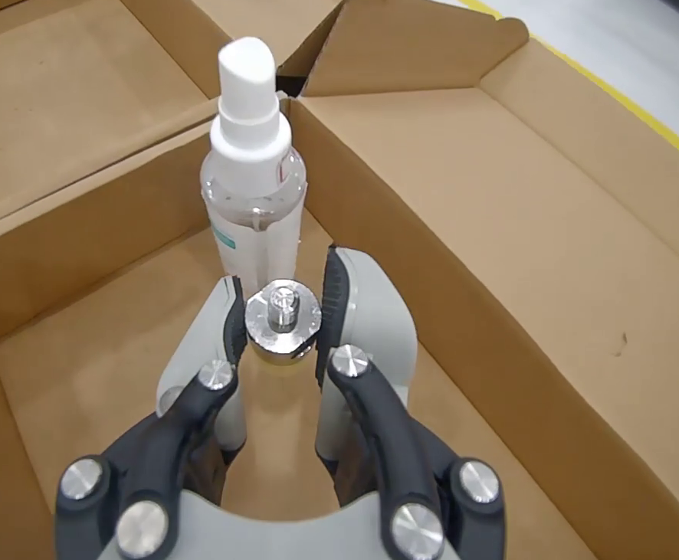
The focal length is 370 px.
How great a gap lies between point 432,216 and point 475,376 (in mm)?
86

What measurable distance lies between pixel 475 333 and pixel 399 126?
0.408ft

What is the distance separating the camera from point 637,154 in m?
0.287

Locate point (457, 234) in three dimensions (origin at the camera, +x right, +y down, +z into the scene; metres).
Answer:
(0.053, -0.021, 0.175)

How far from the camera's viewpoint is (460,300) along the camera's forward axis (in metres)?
0.177

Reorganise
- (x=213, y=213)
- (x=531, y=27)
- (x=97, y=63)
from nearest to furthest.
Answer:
(x=213, y=213)
(x=97, y=63)
(x=531, y=27)

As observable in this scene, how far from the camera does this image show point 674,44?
6.145ft

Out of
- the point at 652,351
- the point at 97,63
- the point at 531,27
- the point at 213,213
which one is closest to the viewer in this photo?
the point at 213,213

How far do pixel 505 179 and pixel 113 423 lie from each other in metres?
0.260

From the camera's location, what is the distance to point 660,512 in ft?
0.469

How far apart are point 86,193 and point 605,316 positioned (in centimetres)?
25.4

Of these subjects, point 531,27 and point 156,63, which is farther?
point 531,27

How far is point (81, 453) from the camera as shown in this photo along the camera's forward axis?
16.6 centimetres

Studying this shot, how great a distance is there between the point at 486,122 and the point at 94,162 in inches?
10.20

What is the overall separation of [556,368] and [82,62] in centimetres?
39.2

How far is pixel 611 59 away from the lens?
1.643 meters

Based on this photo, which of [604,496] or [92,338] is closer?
[604,496]

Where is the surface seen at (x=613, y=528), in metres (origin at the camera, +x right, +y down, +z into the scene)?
(0.123, 0.111, 0.166)

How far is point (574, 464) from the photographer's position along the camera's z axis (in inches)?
6.65

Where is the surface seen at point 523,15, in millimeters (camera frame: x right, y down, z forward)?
(834, -1200, 1676)

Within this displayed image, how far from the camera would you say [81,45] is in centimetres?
28.3

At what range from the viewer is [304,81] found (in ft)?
0.665

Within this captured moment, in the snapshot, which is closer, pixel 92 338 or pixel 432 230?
pixel 432 230
